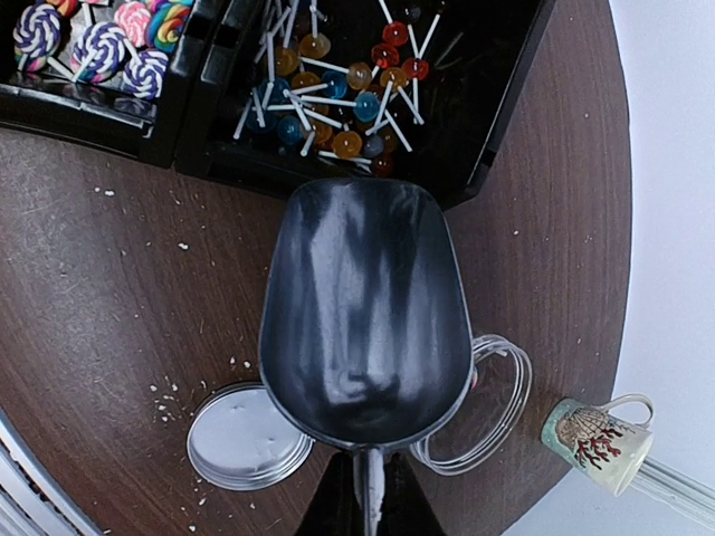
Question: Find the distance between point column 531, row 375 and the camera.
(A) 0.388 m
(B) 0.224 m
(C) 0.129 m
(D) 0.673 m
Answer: A

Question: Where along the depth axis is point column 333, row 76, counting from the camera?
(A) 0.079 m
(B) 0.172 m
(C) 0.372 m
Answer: B

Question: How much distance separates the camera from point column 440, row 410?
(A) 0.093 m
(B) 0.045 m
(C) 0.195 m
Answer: A

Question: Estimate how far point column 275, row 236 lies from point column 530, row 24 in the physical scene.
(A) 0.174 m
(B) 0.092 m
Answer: A

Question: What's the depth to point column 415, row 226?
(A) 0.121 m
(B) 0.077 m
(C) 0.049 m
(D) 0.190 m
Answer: A

